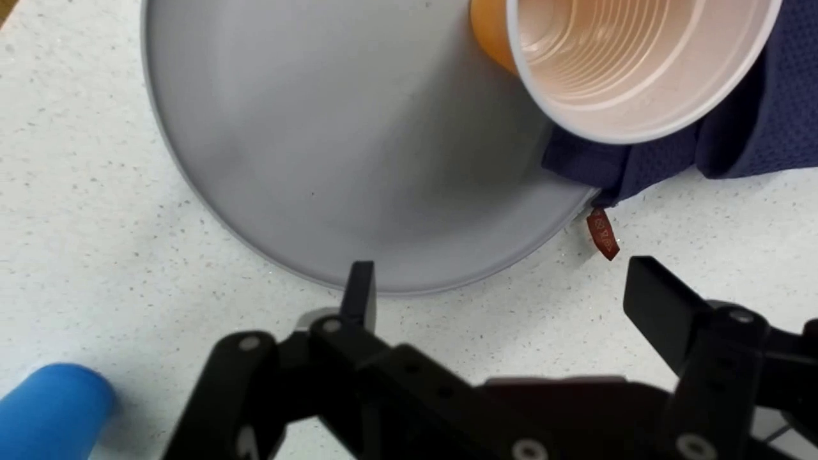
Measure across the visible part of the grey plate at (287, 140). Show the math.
True span ≈ 21.6 cm
Edge pixels: (169, 148), (544, 148)
Apparent span = 544 − 169 = 375 px
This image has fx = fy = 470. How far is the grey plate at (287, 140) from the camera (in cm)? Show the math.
Distance = focal length × true span / apparent span = 470 × 21.6 / 375 = 27.1 cm
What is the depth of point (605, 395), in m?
0.090
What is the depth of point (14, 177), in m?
0.268
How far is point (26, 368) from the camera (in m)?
0.321
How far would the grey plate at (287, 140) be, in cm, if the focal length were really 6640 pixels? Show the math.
Distance = focal length × true span / apparent span = 6640 × 21.6 / 375 = 382.5 cm
